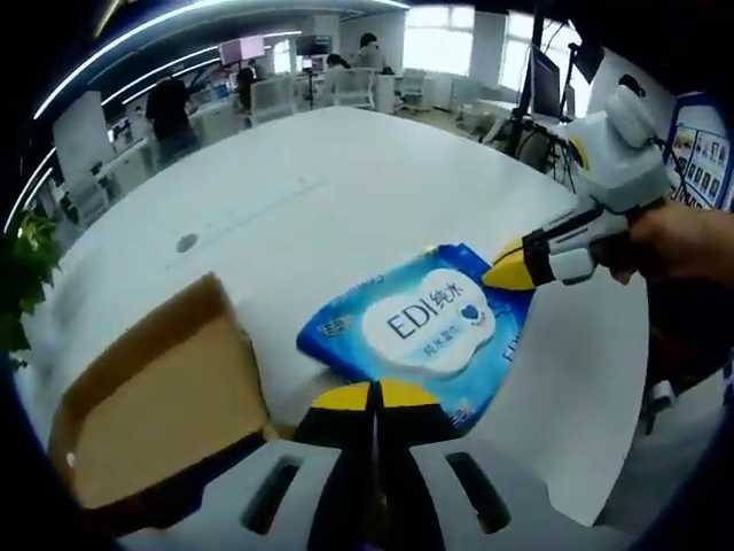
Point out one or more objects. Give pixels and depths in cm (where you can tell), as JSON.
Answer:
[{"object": "shoe box", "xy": [161, 403]}, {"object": "white table", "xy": [344, 195], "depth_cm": 34.0}, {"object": "blue wipes pack", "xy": [421, 327], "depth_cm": 15.7}]

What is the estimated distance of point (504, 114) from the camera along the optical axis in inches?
57.48

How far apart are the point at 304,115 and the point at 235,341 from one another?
0.870 metres

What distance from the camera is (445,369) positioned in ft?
0.454

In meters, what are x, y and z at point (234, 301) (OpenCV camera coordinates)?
(-0.145, 0.028, 0.217)

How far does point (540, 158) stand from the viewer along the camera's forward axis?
1321 mm

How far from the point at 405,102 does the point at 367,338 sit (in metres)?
4.801

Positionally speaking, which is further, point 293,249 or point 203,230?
point 203,230

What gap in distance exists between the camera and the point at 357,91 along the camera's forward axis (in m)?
2.186

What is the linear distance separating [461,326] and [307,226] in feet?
0.716

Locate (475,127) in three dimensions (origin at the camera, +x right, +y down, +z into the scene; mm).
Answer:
(963, -1410, 1902)

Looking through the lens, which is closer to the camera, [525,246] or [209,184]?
[525,246]

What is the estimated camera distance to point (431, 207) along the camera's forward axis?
0.325 m

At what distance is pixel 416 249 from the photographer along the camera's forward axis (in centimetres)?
26.8

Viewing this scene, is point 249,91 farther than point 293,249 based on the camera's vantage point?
Yes

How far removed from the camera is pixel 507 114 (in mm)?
1419

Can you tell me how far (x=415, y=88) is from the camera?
3.492 m

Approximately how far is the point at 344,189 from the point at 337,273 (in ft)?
0.546
